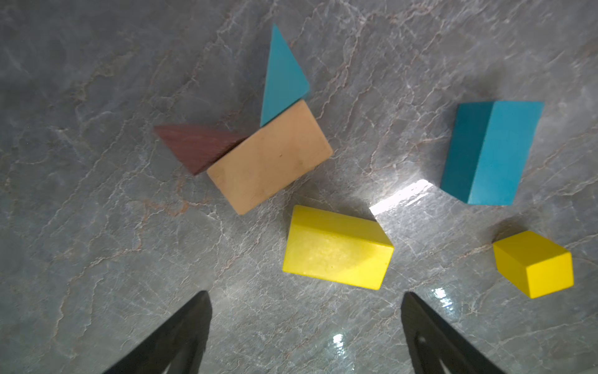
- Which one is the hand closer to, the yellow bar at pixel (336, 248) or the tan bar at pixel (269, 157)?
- The yellow bar
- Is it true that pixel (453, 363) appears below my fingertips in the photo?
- Yes
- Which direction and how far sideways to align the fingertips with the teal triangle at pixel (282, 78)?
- 10 millimeters left
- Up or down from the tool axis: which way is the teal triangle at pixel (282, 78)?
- Up
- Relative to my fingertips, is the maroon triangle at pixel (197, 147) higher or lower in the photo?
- Higher
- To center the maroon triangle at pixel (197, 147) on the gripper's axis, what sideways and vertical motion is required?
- 50 millimeters left / 59 millimeters up
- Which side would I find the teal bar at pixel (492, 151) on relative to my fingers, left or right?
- Right
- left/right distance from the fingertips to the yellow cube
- 137 millimeters right
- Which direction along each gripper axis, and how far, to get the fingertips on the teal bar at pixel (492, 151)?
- 94 millimeters right / 55 millimeters up / 38 millimeters forward
